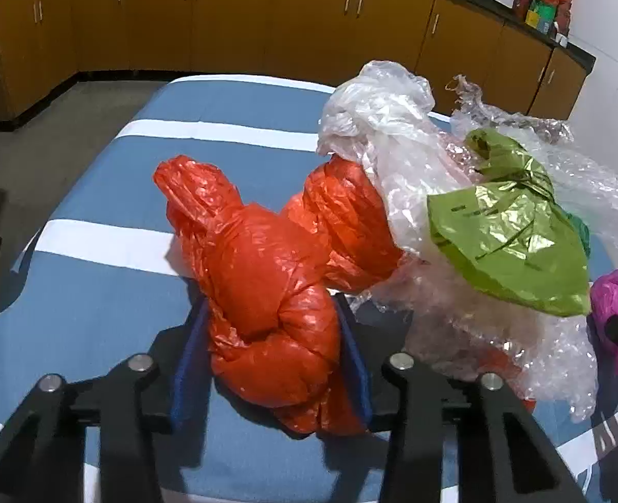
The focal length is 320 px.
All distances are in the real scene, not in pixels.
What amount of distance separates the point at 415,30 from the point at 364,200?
151.9 centimetres

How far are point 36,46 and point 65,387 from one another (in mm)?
1761

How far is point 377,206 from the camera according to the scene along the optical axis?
147 mm

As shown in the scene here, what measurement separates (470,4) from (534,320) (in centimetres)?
167.2

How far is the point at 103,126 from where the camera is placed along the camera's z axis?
3.457ft

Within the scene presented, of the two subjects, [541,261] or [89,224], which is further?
[89,224]

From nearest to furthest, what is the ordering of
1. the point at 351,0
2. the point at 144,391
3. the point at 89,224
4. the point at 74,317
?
the point at 144,391 → the point at 74,317 → the point at 89,224 → the point at 351,0

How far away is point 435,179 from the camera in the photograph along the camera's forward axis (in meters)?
0.127

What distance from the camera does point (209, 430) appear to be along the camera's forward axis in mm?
110

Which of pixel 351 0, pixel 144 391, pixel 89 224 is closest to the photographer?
pixel 144 391

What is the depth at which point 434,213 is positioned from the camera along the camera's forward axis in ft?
0.338

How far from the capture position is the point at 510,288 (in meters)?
0.083

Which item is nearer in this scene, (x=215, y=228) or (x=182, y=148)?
(x=215, y=228)

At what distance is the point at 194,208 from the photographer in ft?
0.396

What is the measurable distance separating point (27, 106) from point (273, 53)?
1.281 m

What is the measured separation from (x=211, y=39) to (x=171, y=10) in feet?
0.861

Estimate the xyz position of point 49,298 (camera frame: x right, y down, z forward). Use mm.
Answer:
(-134, 28, 124)

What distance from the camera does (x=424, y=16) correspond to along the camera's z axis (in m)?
1.111

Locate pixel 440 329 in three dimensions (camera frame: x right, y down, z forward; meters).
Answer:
(0.048, 0.028, 0.105)

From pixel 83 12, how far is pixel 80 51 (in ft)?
0.814

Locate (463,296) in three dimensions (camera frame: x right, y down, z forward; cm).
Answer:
(5.2, 1.6, 9.7)

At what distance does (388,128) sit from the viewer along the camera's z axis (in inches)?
5.71
